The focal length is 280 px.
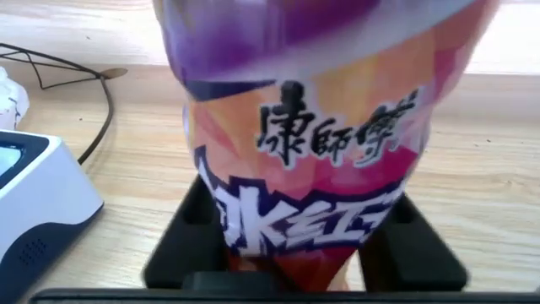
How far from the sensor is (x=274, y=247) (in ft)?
0.238

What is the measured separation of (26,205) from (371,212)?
19.7cm

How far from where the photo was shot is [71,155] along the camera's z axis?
0.627 ft

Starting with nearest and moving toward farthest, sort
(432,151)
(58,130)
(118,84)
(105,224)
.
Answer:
(105,224) < (432,151) < (58,130) < (118,84)

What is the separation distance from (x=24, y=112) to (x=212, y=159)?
0.398 meters

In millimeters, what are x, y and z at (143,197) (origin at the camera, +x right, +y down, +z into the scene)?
(-106, 38, 233)

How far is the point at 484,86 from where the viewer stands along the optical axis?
1.116 ft

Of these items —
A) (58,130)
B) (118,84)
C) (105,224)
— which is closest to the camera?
(105,224)

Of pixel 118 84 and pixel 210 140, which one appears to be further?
pixel 118 84

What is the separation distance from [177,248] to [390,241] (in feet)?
0.190

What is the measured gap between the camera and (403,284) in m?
0.066

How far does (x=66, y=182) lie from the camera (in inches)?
7.41

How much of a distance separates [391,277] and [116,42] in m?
0.514

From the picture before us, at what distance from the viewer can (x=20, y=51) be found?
1.556ft

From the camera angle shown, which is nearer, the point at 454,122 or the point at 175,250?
the point at 175,250

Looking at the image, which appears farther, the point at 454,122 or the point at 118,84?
the point at 118,84

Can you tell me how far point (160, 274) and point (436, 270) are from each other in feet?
0.223

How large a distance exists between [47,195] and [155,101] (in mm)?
214

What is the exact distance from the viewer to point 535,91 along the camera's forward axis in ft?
1.063

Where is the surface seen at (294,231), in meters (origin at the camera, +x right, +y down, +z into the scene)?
(0.007, 0.020, 0.069)

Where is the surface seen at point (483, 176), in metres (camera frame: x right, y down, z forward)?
(0.181, 0.020, 0.229)

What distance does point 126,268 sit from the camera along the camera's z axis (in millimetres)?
183

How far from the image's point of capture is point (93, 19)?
42.6cm
